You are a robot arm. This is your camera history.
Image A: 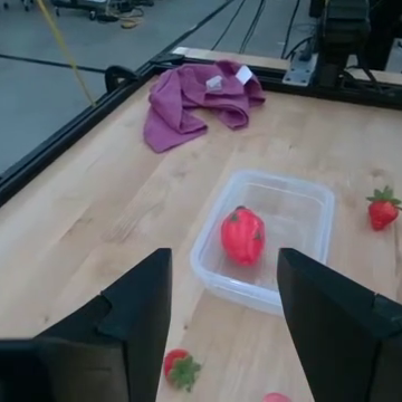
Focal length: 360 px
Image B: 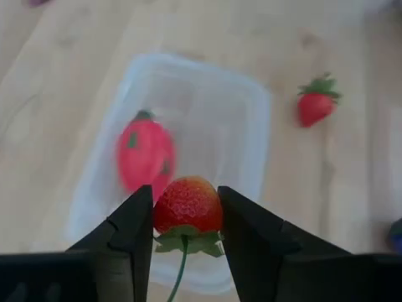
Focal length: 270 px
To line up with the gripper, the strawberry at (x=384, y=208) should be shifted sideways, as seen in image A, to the left.
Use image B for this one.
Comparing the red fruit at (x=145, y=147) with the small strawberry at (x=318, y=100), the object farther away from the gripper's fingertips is the small strawberry.
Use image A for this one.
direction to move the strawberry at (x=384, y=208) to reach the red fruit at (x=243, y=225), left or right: left
